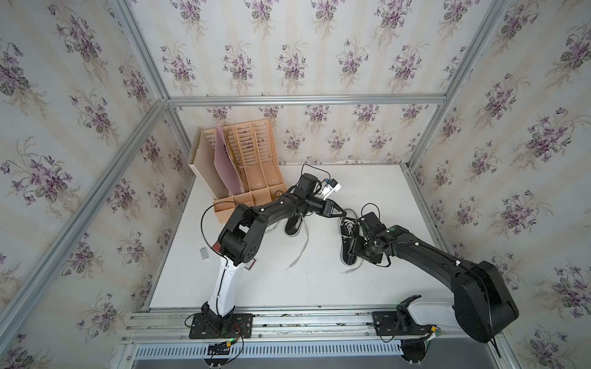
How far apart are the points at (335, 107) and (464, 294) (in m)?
0.844
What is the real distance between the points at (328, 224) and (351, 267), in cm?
20.5
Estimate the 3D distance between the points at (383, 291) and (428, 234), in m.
0.343
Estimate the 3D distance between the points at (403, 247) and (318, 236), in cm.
42.6
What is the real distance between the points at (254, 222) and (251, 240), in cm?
4.4
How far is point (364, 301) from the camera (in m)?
0.804
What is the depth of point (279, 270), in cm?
86.7
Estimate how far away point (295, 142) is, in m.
1.171
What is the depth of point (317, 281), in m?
0.845
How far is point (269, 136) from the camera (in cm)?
111.0
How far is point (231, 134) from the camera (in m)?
1.028
